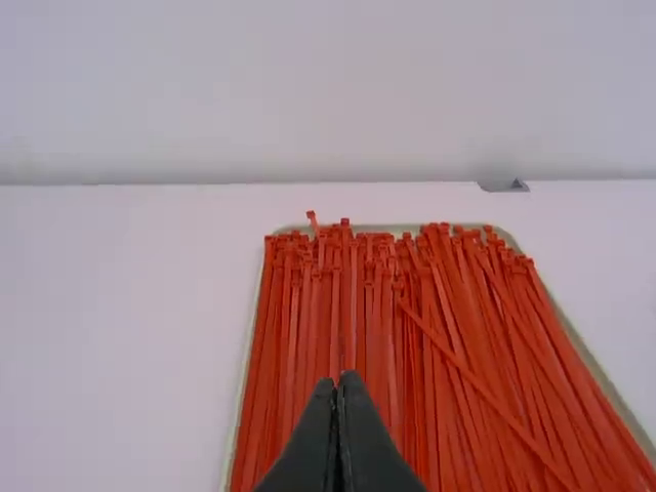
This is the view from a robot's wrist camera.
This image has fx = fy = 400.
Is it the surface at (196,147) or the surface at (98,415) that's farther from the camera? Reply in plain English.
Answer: Comparing the surface at (98,415) and the surface at (196,147), the more distant object is the surface at (196,147).
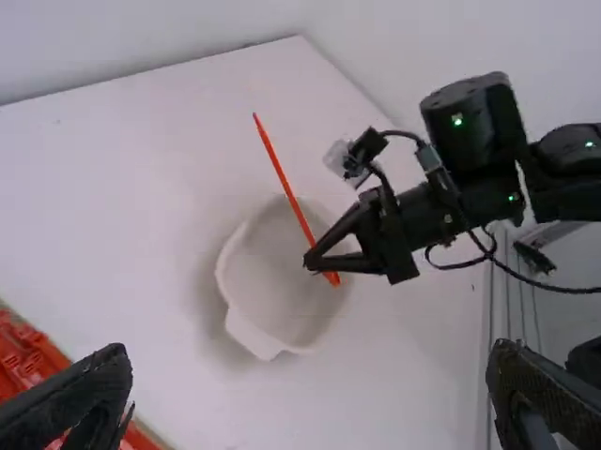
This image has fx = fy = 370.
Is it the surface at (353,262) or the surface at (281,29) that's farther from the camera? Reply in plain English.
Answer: Comparing the surface at (281,29) and the surface at (353,262), the more distant object is the surface at (281,29).
